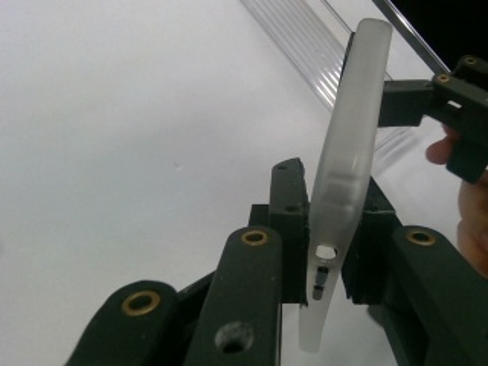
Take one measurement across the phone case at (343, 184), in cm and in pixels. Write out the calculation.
True size ≈ 1.2 cm
Opposite edges: (316, 179), (367, 190)
Apparent size = √((367 - 316)² + (190 - 179)²) = 52 px
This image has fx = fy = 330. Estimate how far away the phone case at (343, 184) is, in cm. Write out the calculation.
Distance = focal length × true size / apparent size = 330 × 1.2 / 52 = 7.6 cm
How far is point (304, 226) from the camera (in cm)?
8.1
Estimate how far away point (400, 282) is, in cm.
7.2
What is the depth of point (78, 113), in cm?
22.7
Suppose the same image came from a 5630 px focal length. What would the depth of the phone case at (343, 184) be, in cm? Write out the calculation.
Distance = focal length × true size / apparent size = 5630 × 1.2 / 52 = 129.9 cm
